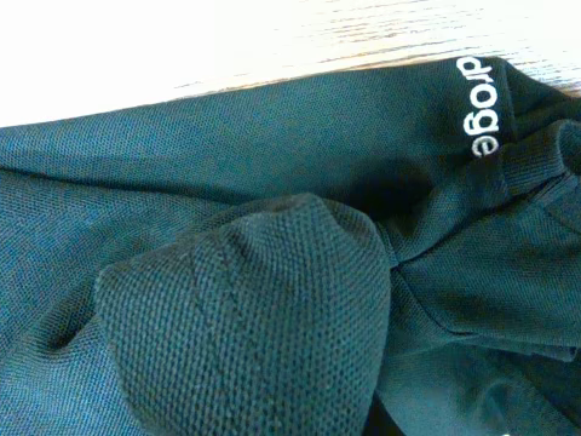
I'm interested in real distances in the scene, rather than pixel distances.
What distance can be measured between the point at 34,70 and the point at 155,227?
59 mm

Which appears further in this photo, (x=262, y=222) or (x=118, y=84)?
(x=118, y=84)

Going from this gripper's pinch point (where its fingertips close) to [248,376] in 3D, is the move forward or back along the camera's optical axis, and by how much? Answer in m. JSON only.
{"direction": "back", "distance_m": 0.022}

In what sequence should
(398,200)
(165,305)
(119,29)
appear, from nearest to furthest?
(165,305), (119,29), (398,200)

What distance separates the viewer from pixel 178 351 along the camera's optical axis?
0.254 feet

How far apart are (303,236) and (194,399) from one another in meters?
0.040

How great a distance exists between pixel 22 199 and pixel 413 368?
0.148 meters

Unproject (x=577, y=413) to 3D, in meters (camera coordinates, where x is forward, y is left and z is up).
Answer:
(0.156, -0.120, -0.082)

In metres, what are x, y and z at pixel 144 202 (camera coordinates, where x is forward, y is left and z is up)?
(0.134, 0.048, 0.005)

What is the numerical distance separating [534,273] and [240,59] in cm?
12.3

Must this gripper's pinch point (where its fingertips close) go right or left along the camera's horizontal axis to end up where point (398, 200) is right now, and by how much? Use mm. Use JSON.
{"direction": "right", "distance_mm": 36}

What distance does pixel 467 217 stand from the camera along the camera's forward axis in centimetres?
12.9

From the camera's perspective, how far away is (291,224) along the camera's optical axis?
92 millimetres

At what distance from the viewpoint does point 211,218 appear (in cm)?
13.1

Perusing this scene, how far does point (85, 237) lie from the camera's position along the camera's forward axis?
0.132 metres

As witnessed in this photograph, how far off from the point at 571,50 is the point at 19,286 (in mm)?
222

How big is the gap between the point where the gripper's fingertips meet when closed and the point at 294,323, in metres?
0.022

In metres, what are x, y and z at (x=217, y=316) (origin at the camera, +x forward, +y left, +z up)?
(0.079, 0.014, -0.020)

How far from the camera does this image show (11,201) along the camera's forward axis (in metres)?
0.129

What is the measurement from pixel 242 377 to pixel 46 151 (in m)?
0.102

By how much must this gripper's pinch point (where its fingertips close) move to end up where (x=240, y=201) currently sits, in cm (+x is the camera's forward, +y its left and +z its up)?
(4.4, 2.2, 4.0)

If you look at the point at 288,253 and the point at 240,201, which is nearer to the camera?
the point at 288,253

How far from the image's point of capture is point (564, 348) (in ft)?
0.484

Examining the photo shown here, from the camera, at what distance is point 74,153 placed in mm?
130

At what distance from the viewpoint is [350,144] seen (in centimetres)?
13.8

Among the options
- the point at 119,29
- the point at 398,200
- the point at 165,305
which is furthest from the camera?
the point at 398,200

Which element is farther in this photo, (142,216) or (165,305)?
(142,216)
